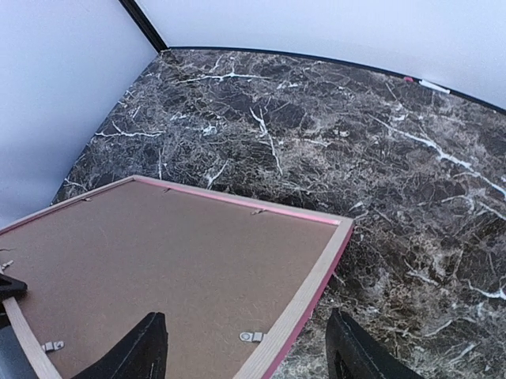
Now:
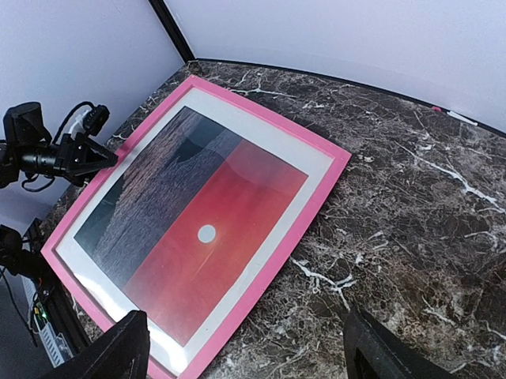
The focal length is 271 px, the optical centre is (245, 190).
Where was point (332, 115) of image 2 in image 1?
[306, 93]
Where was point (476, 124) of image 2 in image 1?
[448, 91]
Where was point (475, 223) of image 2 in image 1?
[451, 188]
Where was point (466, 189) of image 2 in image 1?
[441, 155]
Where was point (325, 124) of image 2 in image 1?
[300, 102]
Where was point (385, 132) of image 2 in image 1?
[358, 106]
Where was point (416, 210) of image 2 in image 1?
[393, 179]
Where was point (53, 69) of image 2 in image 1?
[28, 77]
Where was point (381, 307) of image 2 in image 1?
[367, 273]
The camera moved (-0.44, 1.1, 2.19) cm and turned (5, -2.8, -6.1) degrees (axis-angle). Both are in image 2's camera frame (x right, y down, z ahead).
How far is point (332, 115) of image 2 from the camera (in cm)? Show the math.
Match in image 1: (306, 93)
Lens distortion: too large to triangulate
Depth ≈ 47.4 cm
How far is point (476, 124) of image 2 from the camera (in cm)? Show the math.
Match in image 1: (448, 91)
Lens distortion: too large to triangulate
Depth ≈ 35.7 cm
